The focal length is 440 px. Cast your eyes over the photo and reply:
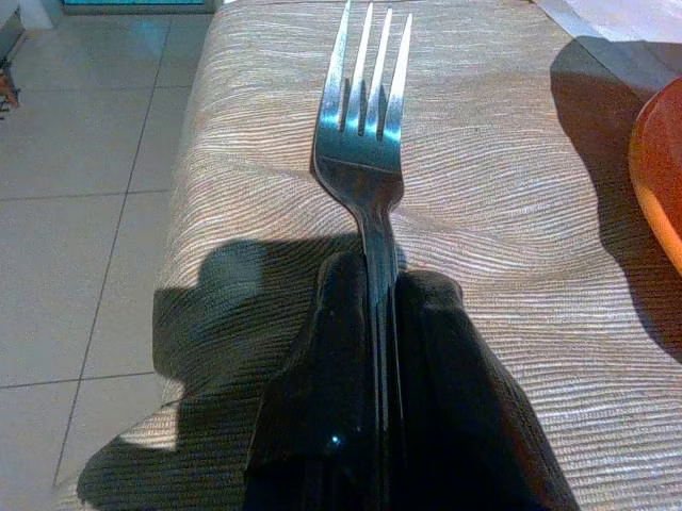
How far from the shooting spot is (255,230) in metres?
0.120

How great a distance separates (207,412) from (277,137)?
91 mm

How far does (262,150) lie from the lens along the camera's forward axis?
140 millimetres

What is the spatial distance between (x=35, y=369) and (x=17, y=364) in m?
0.041

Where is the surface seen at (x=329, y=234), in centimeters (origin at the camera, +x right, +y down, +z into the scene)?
(-0.5, -0.6, 12.0)

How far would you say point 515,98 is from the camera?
6.63 inches

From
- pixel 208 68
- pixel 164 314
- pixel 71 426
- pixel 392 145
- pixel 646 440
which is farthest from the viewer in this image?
pixel 71 426

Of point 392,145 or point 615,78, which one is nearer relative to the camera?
point 392,145

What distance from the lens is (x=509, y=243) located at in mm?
124

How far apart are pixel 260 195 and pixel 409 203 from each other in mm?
45

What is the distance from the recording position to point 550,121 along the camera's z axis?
0.528 feet

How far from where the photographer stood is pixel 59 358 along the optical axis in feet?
2.759

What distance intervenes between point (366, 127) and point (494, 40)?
0.094 m

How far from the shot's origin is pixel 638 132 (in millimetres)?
133

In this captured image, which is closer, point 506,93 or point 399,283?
point 399,283

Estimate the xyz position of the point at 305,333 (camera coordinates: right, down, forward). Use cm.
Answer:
(-0.7, 1.4, 7.5)

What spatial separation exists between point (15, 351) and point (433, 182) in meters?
1.012

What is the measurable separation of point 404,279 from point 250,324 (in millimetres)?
39

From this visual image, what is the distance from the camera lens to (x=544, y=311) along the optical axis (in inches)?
4.20

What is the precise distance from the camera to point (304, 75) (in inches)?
6.55

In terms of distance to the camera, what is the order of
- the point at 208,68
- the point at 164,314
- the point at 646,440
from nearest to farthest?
the point at 646,440 < the point at 164,314 < the point at 208,68

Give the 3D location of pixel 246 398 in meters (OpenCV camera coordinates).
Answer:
(-0.021, 0.031, 0.091)

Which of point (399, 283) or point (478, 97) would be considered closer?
point (399, 283)
